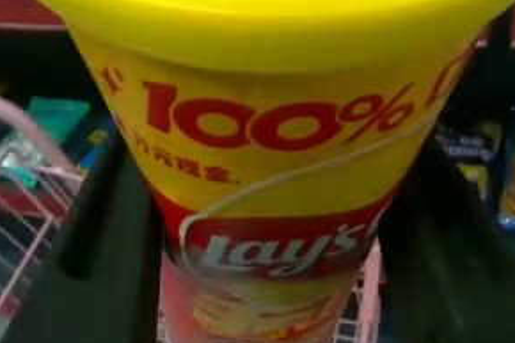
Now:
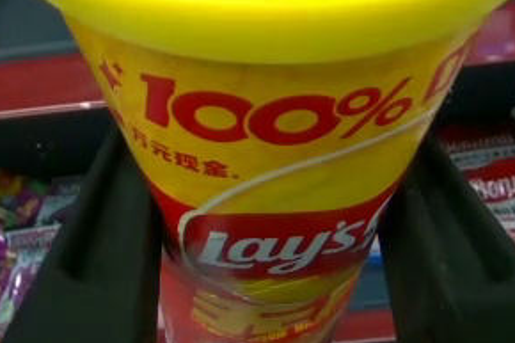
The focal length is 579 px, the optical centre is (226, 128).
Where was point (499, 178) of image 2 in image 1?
out of view
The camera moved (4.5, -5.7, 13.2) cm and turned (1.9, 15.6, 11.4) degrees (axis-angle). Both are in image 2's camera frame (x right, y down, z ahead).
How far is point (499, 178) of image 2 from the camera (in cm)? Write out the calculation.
Match in image 1: out of view, so can't triangulate
Depth ≈ 72.5 cm
